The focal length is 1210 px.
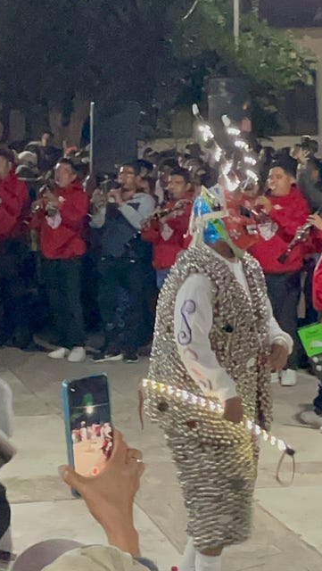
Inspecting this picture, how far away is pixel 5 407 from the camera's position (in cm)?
314

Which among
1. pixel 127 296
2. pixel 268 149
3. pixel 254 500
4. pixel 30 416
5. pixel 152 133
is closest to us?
pixel 254 500

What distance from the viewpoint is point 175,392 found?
193 inches

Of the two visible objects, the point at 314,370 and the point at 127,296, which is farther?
the point at 127,296

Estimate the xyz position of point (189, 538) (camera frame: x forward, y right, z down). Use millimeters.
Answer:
(5148, 121, 1075)

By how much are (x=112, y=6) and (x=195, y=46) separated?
6.82ft

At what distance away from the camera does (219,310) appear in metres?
4.82

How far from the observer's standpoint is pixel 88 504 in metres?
2.85

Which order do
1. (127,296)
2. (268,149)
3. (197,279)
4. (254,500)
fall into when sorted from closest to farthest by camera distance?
(197,279)
(254,500)
(127,296)
(268,149)

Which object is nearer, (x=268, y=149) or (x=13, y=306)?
(x=13, y=306)

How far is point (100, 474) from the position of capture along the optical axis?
2908 mm

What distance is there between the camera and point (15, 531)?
20.2 feet

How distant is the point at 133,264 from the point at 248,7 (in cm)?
2045

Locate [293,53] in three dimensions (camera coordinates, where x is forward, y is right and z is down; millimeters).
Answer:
(23287, 2528, -4450)

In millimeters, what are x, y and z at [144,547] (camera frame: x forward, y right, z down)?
(5918, -83, 1280)

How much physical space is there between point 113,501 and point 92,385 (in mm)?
2890

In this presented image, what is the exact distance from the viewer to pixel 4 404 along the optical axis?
3136 millimetres

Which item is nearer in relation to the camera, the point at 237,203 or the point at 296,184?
the point at 237,203

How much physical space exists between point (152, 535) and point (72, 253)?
514 cm

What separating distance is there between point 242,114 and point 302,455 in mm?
8148

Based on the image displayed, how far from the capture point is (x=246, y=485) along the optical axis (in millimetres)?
4963

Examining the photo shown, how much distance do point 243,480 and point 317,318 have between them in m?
5.66

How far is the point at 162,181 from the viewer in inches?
461
